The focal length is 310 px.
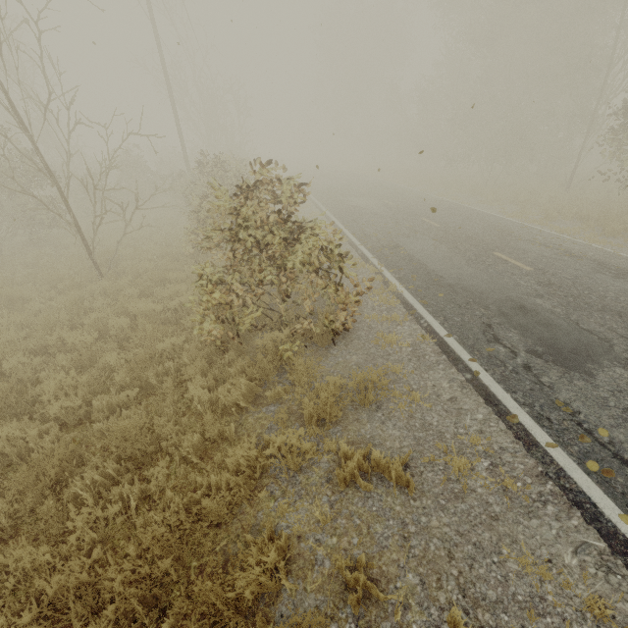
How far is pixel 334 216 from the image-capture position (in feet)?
52.0

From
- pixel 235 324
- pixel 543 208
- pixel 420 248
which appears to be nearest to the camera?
pixel 235 324

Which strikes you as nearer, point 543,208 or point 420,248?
point 420,248

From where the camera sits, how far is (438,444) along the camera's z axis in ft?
13.6

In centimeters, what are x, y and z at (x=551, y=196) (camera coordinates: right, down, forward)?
(1205, -594, 1591)

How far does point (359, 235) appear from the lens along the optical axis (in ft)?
41.3

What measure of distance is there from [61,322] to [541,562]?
9384 millimetres

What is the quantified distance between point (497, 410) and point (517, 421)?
29cm

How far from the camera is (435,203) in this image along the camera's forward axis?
56.0 feet

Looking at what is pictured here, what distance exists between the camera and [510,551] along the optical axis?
10.2ft

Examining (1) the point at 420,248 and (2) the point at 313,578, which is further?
(1) the point at 420,248

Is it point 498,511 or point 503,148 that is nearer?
point 498,511

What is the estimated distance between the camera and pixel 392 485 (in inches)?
148

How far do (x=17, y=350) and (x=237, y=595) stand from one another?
22.3 feet

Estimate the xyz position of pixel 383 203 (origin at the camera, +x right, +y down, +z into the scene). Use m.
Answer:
(3.85, -6.15, 17.48)

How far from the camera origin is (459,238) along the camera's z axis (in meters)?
11.2

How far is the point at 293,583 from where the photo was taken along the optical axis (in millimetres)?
3000

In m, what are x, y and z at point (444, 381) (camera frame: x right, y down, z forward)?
(2.19, 1.12, 5.25)

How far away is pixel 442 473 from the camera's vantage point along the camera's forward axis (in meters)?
3.86

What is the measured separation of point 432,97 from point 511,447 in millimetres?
33507

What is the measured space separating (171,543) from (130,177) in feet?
74.7

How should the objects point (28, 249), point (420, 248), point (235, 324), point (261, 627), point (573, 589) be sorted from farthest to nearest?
point (28, 249) > point (420, 248) > point (235, 324) > point (573, 589) > point (261, 627)
